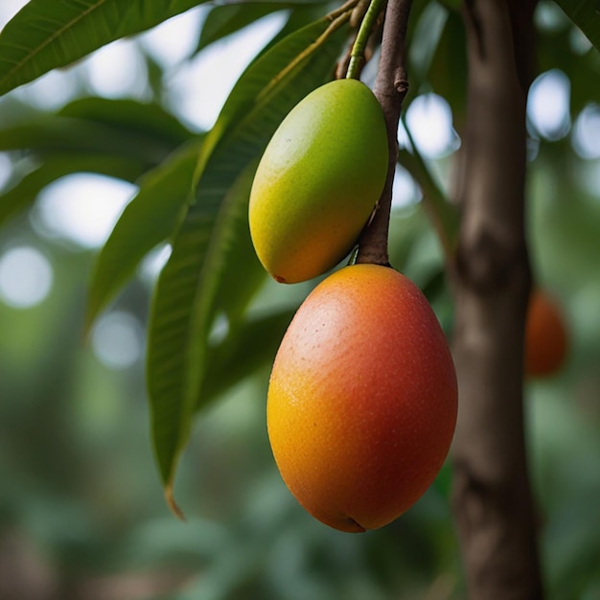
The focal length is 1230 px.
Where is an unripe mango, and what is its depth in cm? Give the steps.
Location: (318, 181)
Edge pixels: (280, 281), (358, 81)
Size in pixels = √((358 - 280)² + (281 - 81)²) = 215 px
Actual size ≈ 7.6 cm
Distance from the camera = focal length × actual size / size in pixels = 1230 × 7.6 / 215 = 43.5 cm
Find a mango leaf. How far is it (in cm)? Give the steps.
Location: (216, 229)
Edge pixels: (166, 494), (315, 22)
Size in pixels = √((315 - 166)² + (494 - 22)²) = 495 px
Actual size ≈ 24.5 cm
Distance from the camera = focal length × actual size / size in pixels = 1230 × 24.5 / 495 = 60.9 cm
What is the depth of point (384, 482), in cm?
41.0
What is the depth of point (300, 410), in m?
0.41
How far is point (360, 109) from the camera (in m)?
0.43
